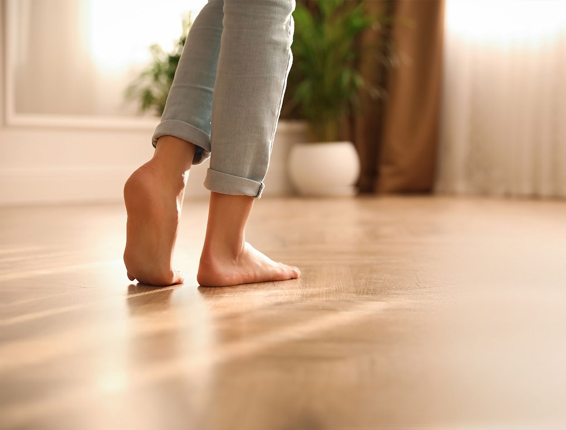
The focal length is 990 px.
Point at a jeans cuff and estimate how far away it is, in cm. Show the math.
Position in the image: (232, 184)
Edges: (204, 179), (262, 190)
Apparent size = √((262 − 204)² + (190 − 179)²) = 59 px
Physical size ≈ 10.9 cm
Distance = focal length × physical size / apparent size = 990 × 10.9 / 59 = 182.9 cm
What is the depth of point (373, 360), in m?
1.41
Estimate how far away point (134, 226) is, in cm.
183.0
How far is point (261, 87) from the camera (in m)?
1.80
